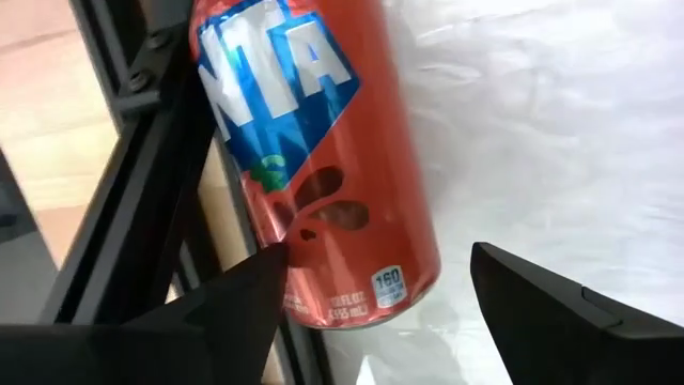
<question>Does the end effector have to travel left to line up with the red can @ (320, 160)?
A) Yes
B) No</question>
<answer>A</answer>
